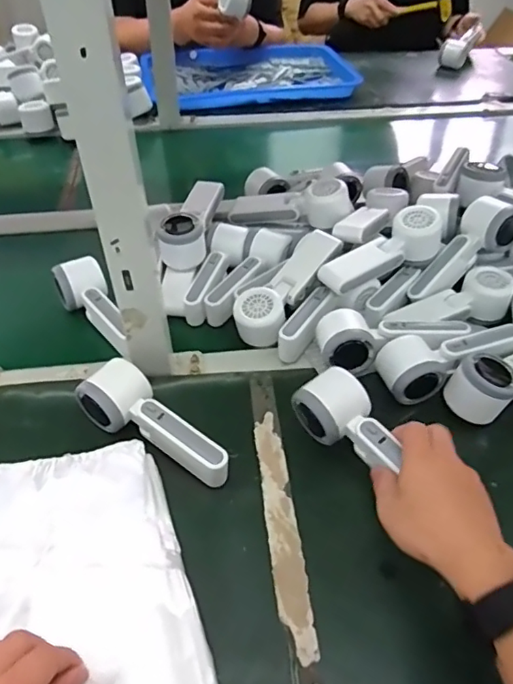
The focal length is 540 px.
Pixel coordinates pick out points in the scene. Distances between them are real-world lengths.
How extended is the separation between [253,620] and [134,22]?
52.61 inches

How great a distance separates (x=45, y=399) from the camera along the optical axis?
0.56 meters

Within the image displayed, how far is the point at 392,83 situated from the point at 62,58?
3.629ft

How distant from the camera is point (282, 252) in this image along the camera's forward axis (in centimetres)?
70.1

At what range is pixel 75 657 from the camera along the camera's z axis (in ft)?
1.14

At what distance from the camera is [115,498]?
44.8cm

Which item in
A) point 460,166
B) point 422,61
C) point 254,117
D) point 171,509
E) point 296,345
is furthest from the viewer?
point 422,61

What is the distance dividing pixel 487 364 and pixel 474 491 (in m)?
0.18

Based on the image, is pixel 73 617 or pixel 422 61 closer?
pixel 73 617

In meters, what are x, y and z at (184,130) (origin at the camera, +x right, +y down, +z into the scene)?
(-0.149, -0.436, 1.105)

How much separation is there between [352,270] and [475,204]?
0.605 feet

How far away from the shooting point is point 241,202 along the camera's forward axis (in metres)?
0.76

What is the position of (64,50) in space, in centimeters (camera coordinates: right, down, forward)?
(-12.8, -19.5, 35.8)

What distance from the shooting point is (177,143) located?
1.14 m

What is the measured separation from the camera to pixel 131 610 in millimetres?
384

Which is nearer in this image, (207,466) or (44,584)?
(44,584)

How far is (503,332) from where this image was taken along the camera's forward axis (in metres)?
0.59

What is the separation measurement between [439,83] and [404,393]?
1.05 metres

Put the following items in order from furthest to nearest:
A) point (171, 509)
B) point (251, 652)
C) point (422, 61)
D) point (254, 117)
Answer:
point (422, 61), point (254, 117), point (171, 509), point (251, 652)

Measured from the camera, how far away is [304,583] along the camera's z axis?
441 mm

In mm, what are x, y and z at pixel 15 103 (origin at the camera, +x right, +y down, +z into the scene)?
(-474, -471, 1057)

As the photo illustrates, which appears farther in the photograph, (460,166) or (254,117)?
(254,117)

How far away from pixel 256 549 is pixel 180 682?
5.01 inches
